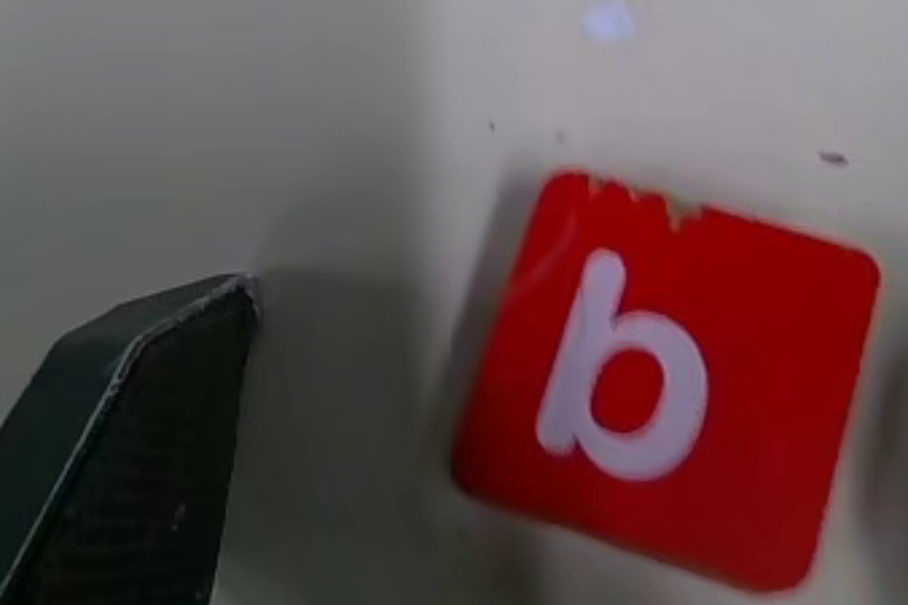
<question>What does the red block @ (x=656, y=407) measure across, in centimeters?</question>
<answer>3.1cm, roughly.</answer>
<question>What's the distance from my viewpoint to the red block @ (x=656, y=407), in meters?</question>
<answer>Approximately 0.090m.</answer>
